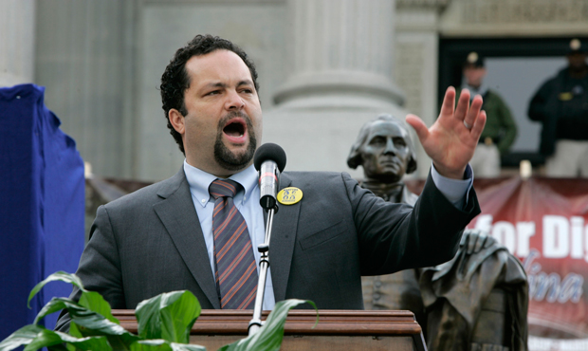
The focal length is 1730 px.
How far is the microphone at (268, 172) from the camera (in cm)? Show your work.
Edges: (269, 142), (269, 209)
Physical span parallel to the image plane ≈ 20.3 cm
Span in pixels = 209 - 142 = 67 px
Distance from the camera = focal length × physical span / span in pixels = 1730 × 20.3 / 67 = 524.2 cm
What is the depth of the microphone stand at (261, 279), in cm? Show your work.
Edges: (270, 208), (254, 334)
Physical span parallel to the image plane ≈ 31.6 cm
Span in pixels = √((270 - 254)² + (334 - 208)²) = 127 px
Distance from the camera = focal length × physical span / span in pixels = 1730 × 31.6 / 127 = 430.5 cm
